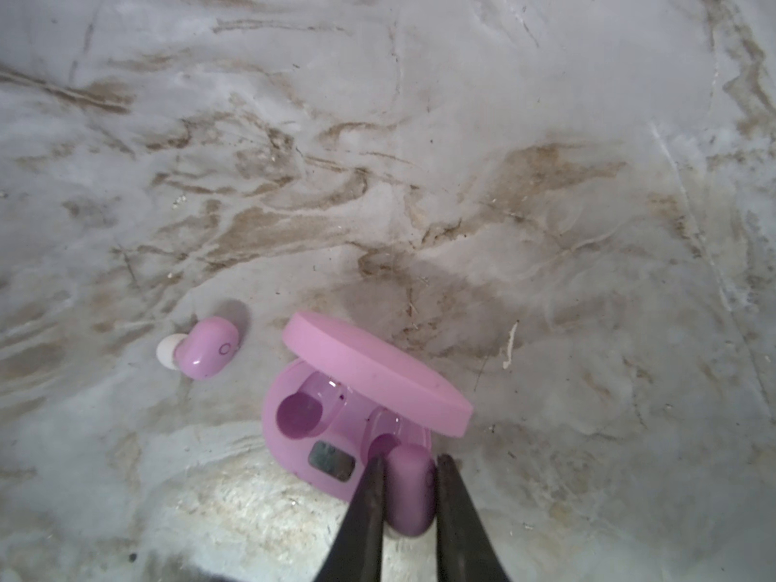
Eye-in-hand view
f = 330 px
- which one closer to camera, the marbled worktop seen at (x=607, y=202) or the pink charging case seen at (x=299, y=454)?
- The nearer one is the pink charging case.
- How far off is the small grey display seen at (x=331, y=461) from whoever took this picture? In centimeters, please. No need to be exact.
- Looks like 11 cm.
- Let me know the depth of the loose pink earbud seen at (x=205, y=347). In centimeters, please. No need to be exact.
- The loose pink earbud seen at (x=205, y=347) sits about 11 cm away.
